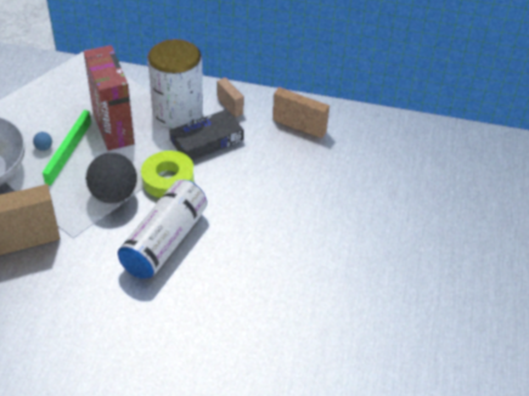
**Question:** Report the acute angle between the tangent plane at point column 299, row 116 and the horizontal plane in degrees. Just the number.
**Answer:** 90

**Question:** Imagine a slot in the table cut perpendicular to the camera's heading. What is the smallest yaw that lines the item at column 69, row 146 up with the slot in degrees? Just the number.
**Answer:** 74

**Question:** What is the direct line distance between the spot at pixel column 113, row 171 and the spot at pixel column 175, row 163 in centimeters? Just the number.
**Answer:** 10

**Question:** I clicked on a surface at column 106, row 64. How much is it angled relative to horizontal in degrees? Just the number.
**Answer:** 0

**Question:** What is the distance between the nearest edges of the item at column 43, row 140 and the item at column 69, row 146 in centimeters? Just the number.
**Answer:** 2

